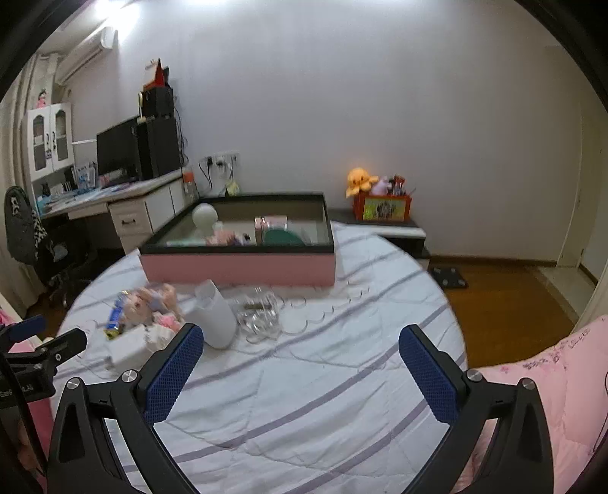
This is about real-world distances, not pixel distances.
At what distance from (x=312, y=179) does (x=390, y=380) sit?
1339 millimetres

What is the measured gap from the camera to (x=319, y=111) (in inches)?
45.31

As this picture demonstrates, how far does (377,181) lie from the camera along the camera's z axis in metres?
1.19

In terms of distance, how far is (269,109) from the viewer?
1.16 metres

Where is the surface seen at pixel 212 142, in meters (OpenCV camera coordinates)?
(-0.541, -0.741, 1.267)

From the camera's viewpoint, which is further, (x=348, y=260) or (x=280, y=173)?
(x=280, y=173)

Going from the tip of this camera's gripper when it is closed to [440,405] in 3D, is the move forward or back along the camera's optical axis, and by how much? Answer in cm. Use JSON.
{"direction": "back", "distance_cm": 6.8}

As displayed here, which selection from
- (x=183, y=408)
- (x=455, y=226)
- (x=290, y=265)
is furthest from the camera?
(x=455, y=226)

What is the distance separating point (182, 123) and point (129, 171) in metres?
0.53

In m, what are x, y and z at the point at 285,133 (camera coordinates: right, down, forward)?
(-0.078, -0.745, 1.229)

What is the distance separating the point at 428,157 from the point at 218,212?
1.36 m

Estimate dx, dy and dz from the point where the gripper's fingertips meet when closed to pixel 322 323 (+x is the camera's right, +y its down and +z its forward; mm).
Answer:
(22, 27, 101)

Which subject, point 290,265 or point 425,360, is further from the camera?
point 290,265

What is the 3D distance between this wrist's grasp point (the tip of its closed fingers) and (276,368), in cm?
8.2

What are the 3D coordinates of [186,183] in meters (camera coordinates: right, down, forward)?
(-0.699, -0.477, 1.285)

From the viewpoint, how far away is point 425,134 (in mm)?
1145

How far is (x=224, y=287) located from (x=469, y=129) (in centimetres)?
171.4

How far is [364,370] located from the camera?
0.585 feet

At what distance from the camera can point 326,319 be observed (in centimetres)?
23.6

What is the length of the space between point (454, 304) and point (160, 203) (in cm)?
178.6

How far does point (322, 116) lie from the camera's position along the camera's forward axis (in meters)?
1.16

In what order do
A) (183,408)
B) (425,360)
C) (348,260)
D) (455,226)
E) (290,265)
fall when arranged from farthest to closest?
(455,226), (348,260), (290,265), (183,408), (425,360)

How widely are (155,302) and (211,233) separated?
0.18 meters

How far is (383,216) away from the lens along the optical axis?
1.24 meters

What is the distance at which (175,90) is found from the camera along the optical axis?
42.14 inches

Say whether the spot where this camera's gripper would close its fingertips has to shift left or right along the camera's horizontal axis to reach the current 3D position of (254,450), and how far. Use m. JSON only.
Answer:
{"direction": "left", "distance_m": 0.032}

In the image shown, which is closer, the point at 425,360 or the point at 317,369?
the point at 425,360
